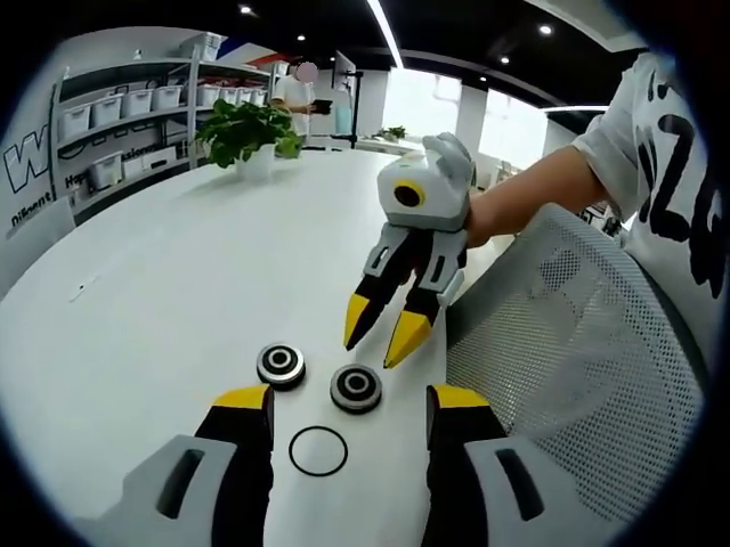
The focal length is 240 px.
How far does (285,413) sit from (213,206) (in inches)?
21.63

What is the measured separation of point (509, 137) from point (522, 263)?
5679mm

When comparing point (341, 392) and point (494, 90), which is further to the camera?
point (494, 90)

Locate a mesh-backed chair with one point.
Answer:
(570, 341)

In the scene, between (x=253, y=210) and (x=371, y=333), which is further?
(x=253, y=210)

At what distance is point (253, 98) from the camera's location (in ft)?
7.62

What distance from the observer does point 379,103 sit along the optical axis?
4.15m

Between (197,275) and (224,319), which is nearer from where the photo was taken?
(224,319)

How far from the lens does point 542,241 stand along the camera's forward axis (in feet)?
0.66

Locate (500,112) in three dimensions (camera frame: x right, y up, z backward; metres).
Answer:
(3.034, 3.604, -3.685)

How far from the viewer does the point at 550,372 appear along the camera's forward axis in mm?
145

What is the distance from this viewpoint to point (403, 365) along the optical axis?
0.22m

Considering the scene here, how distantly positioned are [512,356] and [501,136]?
5.71 m

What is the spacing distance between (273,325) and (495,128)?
5781mm

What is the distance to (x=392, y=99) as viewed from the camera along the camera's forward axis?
13.433ft

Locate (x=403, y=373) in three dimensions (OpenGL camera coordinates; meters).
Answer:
(0.040, -0.091, -0.215)

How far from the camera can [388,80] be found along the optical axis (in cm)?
387.8

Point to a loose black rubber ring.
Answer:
(318, 450)

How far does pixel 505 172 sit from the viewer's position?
3.80m
